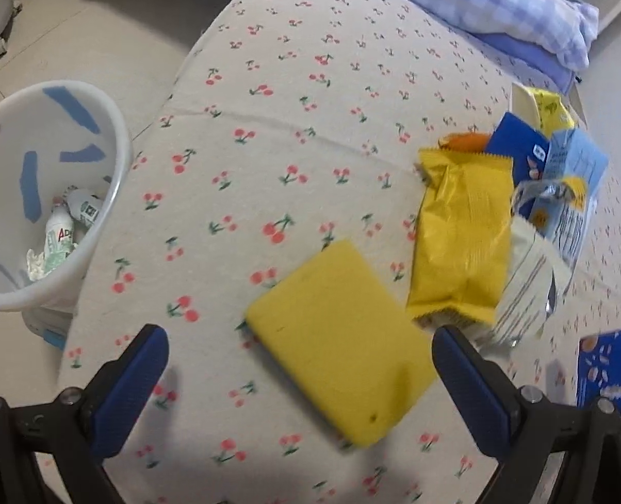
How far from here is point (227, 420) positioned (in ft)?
0.449

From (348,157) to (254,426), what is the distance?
170 mm

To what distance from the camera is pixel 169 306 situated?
15.0cm

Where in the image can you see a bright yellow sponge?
(338,343)

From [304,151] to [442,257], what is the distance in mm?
108

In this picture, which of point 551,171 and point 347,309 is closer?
point 347,309

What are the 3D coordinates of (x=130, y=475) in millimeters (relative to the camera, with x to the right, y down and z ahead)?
(-91, 118, 114)

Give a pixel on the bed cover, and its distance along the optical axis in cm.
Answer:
[312,85], 21.5 cm

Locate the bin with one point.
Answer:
[29, 194]

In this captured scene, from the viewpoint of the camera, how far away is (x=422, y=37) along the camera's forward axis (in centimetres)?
28.9

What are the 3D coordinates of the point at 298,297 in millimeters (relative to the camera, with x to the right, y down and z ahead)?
(-5, 19, 135)

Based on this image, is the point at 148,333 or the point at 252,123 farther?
the point at 252,123

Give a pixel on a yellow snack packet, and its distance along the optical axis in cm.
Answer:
(462, 245), 17.5 cm

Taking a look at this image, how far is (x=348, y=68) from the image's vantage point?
233 millimetres

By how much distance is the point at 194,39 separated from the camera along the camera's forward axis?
60.8 cm

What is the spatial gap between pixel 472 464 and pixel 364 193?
0.661 feet

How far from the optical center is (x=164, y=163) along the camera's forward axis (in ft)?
0.575

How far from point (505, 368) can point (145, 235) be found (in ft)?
0.832

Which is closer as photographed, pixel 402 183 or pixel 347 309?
pixel 347 309

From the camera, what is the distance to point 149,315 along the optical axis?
0.480 ft

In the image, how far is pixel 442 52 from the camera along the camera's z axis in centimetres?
29.0
